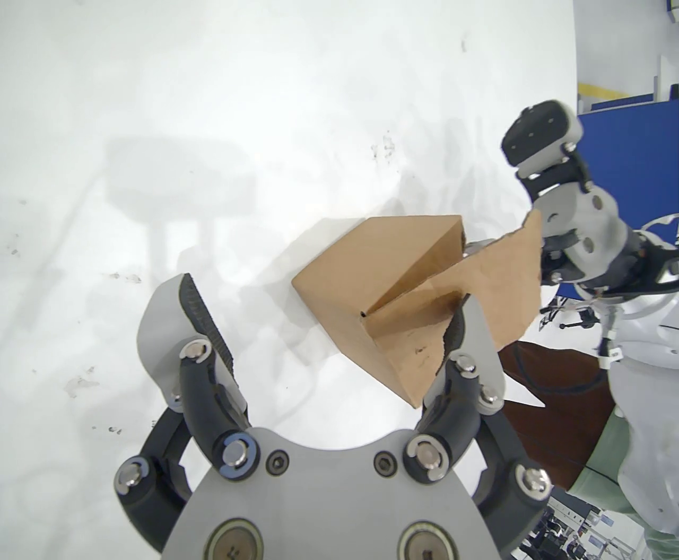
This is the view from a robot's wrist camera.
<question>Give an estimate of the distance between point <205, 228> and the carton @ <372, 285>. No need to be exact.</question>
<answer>10 centimetres.</answer>
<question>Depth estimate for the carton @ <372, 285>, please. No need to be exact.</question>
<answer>13 centimetres.</answer>
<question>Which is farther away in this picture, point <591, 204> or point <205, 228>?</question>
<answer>Point <591, 204>.</answer>
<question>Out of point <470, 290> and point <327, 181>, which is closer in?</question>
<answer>Point <470, 290>.</answer>
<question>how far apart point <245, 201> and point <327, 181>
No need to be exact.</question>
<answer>6 centimetres.</answer>
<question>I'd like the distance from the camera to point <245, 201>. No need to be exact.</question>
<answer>15 centimetres.</answer>
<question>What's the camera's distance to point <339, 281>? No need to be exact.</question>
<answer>15 centimetres.</answer>
